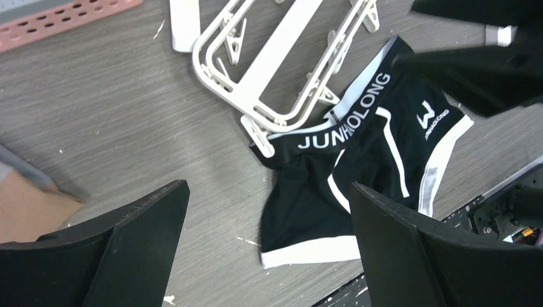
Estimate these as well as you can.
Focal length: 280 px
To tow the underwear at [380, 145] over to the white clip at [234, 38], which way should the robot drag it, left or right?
left
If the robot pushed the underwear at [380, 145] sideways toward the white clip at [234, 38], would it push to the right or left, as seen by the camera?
left
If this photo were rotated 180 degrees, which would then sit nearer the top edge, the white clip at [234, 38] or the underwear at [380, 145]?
the underwear
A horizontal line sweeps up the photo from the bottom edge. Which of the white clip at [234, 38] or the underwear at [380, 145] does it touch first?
the underwear
